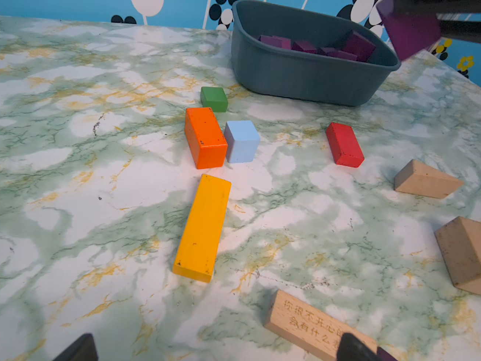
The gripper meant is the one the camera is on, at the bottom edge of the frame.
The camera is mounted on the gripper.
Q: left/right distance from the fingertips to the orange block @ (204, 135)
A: Estimate: 8 mm to the left.
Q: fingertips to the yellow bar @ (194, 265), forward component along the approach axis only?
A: 84 mm from the fingertips.
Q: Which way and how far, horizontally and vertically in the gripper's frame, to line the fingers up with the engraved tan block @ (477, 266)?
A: To center the engraved tan block @ (477, 266) on the tool axis, the gripper moves 230 mm to the right and 53 mm down.
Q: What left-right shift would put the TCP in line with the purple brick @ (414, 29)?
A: Just about 159 mm to the right.
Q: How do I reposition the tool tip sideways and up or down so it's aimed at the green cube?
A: Slide 2 mm to the right and 61 mm up.
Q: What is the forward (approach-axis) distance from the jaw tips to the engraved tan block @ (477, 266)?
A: Still 105 mm.
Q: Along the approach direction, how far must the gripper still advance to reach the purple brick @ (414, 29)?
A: 168 mm more.
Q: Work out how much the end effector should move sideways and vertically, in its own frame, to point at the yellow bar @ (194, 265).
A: The alignment correction needed for the yellow bar @ (194, 265) in gripper coordinates is 13 mm to the left and 32 mm down.
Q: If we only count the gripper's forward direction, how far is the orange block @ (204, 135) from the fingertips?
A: 188 mm along the approach axis.
